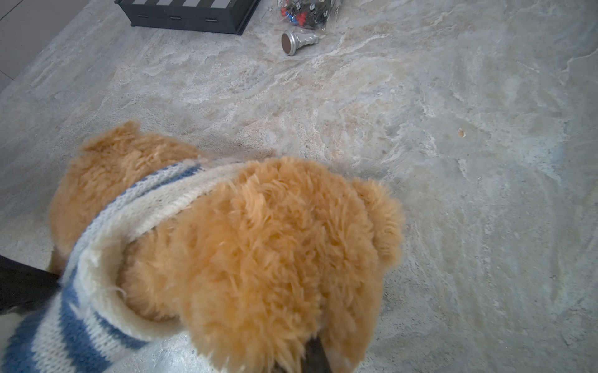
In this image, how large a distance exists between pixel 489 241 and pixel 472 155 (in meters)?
0.087

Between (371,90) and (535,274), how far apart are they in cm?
24.2

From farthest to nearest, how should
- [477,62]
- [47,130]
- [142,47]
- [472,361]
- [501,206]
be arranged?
[142,47], [47,130], [477,62], [501,206], [472,361]

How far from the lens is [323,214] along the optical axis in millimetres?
88

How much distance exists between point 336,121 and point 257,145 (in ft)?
0.345

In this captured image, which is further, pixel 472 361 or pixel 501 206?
pixel 501 206

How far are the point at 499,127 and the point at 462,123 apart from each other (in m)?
0.036

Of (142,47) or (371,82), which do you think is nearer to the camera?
(371,82)

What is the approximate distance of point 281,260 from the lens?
0.074m

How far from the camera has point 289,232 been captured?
79mm

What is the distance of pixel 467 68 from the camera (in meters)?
0.268

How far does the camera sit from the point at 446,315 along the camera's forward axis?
0.180 meters

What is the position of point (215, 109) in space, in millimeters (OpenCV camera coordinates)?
(-106, -125, 306)

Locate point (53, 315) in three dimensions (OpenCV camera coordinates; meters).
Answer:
(-0.123, 0.056, 0.109)

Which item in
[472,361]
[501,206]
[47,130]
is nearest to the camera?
[472,361]

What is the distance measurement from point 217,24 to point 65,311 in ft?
1.356

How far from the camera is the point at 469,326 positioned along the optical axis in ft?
0.575

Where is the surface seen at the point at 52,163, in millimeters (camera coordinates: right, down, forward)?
(-353, -54, 314)

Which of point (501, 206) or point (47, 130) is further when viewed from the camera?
point (47, 130)

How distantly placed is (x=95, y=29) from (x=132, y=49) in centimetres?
14.1

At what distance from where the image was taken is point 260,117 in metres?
0.288

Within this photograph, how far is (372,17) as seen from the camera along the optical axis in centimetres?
32.7

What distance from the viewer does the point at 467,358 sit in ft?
0.552
